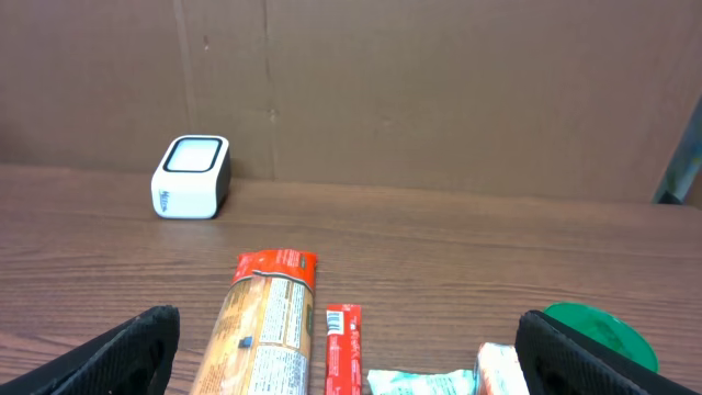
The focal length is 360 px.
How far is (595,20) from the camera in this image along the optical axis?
0.500 meters

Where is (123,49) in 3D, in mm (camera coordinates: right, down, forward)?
(-369, -241, 580)

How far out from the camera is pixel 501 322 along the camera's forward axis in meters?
0.347

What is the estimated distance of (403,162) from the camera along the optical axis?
0.617 m

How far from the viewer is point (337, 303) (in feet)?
1.196

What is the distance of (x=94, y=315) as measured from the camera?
339 millimetres

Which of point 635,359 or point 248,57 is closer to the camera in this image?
point 635,359

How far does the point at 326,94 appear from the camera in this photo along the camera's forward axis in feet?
1.902

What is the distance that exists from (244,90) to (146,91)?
0.175 meters

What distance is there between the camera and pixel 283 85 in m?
0.579

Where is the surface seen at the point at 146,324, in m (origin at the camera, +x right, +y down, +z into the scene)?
(-0.047, 0.030, 0.082)

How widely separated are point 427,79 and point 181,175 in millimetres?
393

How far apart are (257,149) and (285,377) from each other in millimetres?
451

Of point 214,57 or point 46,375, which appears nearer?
point 46,375

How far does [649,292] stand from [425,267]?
24.9cm

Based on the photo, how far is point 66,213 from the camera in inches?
20.28

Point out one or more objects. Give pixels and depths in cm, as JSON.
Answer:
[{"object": "brown cardboard wall", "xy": [440, 89], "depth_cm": 56.0}, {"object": "scanner", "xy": [191, 175], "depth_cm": 49.7}]

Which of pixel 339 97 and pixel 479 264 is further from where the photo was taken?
pixel 339 97
